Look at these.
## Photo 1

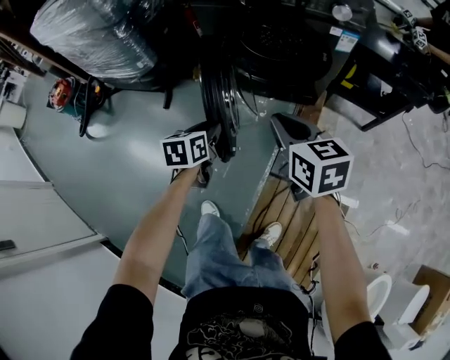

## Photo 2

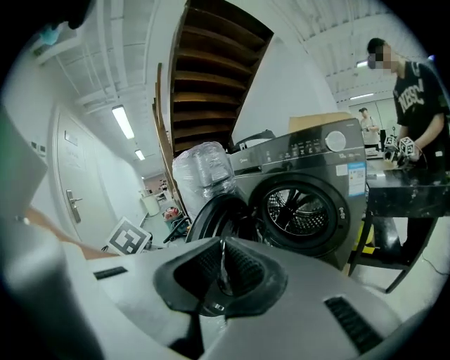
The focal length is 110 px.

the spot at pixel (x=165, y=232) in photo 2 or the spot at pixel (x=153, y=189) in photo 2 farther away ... the spot at pixel (x=153, y=189) in photo 2
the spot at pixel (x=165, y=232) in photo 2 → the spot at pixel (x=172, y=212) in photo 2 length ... 2.1 ft
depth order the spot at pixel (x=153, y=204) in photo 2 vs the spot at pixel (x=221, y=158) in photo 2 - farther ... the spot at pixel (x=153, y=204) in photo 2
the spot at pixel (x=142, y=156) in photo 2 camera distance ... 10.7 ft
